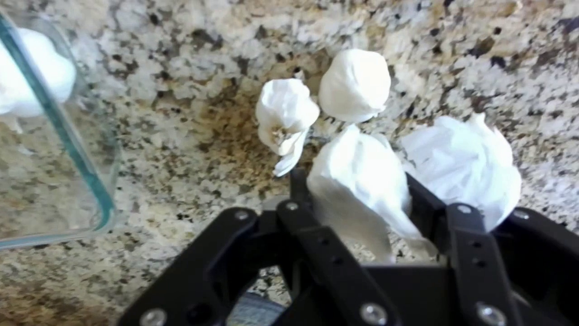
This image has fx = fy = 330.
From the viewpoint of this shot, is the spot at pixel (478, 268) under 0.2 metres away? Yes
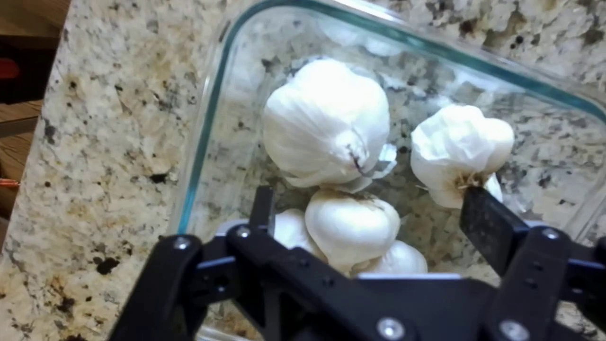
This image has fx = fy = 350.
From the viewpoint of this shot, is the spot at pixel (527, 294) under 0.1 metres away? Yes
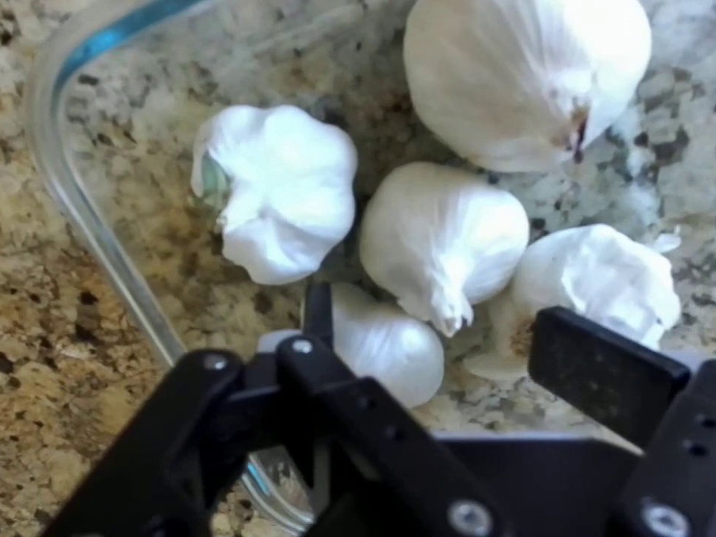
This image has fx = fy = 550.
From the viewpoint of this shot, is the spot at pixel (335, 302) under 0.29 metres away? Yes
